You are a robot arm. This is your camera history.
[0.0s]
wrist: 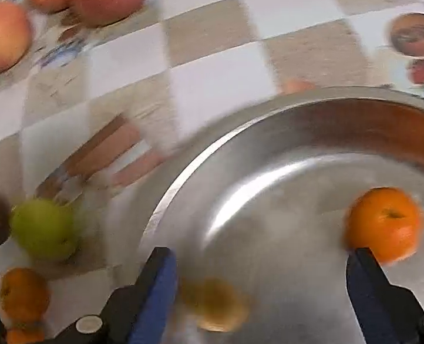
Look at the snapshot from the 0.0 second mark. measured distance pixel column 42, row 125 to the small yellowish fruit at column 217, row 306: 0.195 metres
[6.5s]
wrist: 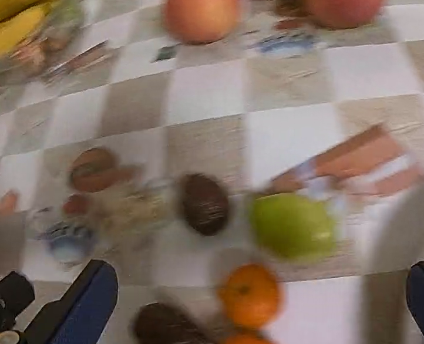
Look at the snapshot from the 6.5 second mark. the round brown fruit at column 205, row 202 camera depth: 0.221 metres
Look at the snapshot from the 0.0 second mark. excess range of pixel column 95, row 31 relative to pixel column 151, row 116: 0.060 metres
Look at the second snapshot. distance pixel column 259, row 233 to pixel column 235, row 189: 0.048 metres
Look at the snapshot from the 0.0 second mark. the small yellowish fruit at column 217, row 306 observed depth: 0.172 metres
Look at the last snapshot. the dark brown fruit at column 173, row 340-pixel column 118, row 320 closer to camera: the dark brown fruit at column 173, row 340
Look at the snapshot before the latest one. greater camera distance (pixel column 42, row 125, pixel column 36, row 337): pixel column 42, row 125
